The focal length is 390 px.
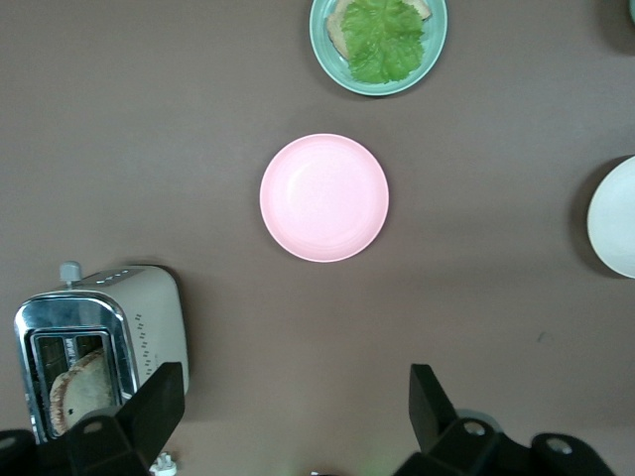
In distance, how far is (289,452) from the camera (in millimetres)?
676

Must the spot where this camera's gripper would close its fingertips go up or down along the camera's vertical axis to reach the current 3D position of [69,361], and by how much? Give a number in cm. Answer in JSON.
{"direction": "down", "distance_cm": 8.4}

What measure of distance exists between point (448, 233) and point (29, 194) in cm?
67.8

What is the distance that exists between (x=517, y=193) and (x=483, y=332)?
0.229m

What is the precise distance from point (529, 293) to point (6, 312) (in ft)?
2.861

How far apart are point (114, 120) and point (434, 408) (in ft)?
2.116

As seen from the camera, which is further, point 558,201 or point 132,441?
point 558,201

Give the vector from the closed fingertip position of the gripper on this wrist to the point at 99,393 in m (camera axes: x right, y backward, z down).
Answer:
(-0.264, -0.309, 0.125)

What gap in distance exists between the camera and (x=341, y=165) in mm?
591

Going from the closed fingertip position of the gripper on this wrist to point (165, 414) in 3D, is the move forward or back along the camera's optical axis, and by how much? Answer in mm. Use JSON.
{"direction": "back", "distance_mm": 30}

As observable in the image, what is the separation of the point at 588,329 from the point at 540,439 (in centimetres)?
64.8

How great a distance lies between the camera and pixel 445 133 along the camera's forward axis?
1.905ft

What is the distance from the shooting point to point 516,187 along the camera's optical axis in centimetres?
58.9

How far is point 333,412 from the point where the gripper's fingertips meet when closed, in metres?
0.548

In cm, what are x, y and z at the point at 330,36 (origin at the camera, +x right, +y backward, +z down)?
(1.5, -55.1, -29.7)

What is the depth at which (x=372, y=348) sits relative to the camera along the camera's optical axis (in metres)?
0.641

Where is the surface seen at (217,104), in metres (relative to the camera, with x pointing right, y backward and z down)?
(-0.158, -0.589, -0.212)

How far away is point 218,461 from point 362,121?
2.085 feet

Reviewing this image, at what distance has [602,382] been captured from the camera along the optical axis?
0.634 metres

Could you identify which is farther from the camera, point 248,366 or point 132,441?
point 248,366

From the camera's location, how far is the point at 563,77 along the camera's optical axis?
0.561 m

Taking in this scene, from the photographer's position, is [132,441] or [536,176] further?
[536,176]

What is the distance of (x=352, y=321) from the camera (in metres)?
0.635

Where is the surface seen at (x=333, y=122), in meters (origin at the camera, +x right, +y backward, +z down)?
(0.020, -0.587, -0.183)

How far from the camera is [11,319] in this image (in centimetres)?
65.1
